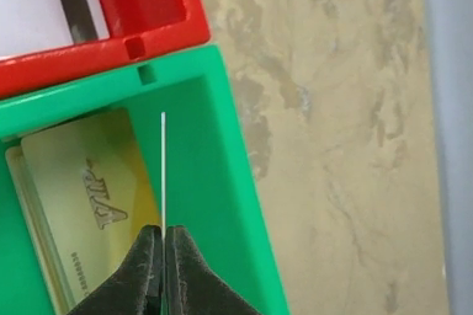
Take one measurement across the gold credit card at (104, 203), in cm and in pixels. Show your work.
Physical size ≈ 5.5 cm
Opposite edges: (39, 224), (151, 189)
Size in pixels = √((151 - 39)² + (224 - 189)²) = 117 px
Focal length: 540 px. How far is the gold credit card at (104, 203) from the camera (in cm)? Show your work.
Distance = focal length × physical size / size in pixels = 540 × 5.5 / 117 = 25.4 cm
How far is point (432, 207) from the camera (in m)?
0.410
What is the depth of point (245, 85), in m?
0.312
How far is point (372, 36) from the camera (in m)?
0.376
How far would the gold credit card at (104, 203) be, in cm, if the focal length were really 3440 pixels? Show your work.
Distance = focal length × physical size / size in pixels = 3440 × 5.5 / 117 = 161.7 cm
